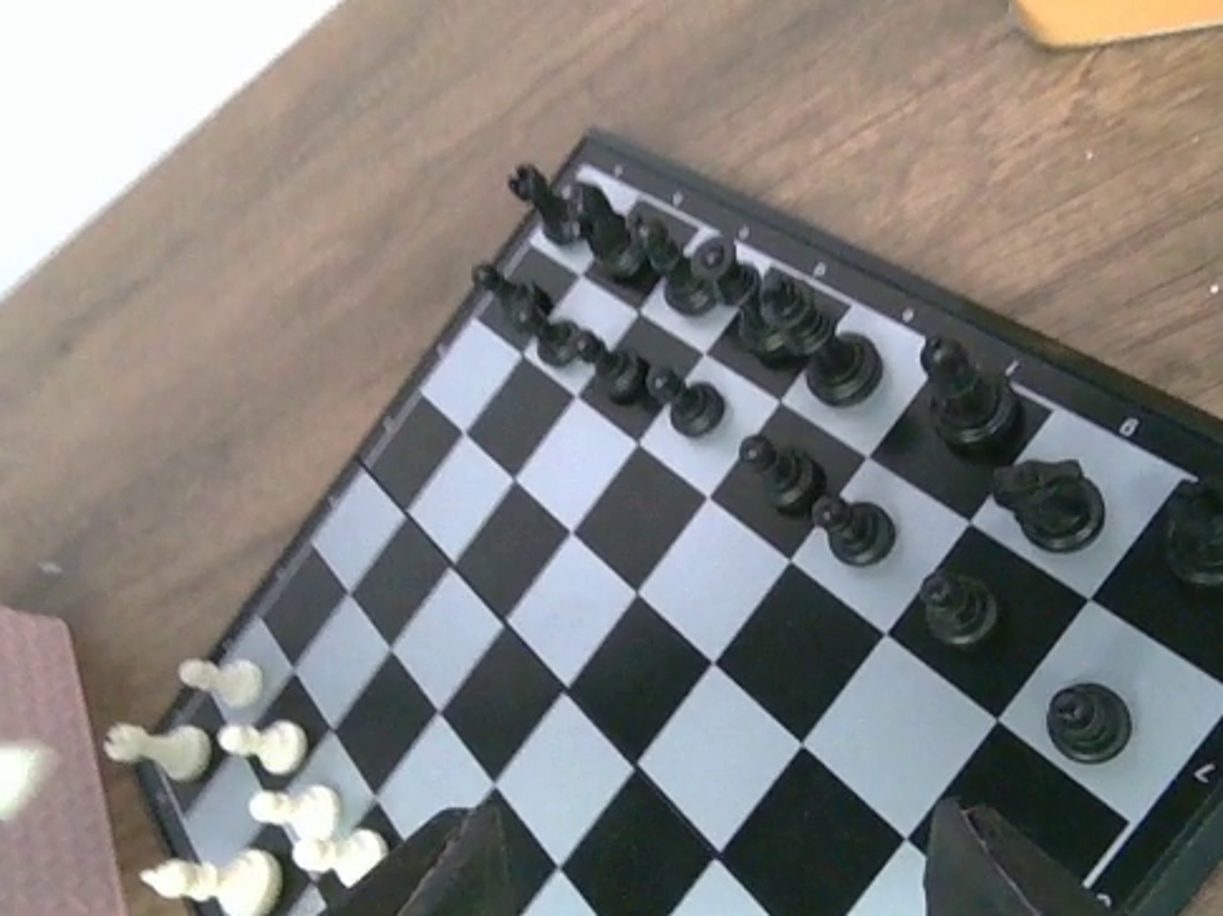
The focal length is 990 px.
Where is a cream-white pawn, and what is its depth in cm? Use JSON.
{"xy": [245, 884], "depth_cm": 28.6}
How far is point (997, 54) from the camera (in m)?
0.28
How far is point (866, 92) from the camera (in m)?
0.30
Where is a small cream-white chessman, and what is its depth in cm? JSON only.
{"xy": [180, 750], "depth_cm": 32.4}
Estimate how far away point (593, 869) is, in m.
0.24
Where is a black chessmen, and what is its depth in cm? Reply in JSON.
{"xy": [1060, 510], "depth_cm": 20.0}
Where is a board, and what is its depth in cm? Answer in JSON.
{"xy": [548, 606], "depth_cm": 27.7}
